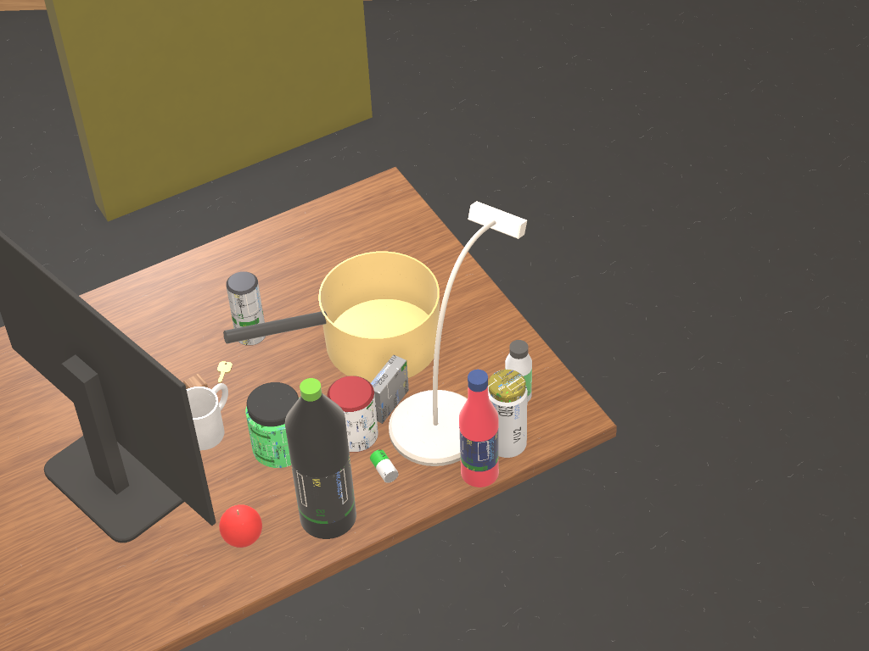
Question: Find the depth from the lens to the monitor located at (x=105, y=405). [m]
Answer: 2.45

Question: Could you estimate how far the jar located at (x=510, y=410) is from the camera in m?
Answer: 2.53

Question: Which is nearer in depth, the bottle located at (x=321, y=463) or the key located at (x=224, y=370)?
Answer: bottle

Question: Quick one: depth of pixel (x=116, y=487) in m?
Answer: 2.58

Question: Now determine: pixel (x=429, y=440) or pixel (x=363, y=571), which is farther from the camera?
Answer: pixel (x=363, y=571)

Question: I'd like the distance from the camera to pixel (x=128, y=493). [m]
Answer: 2.59

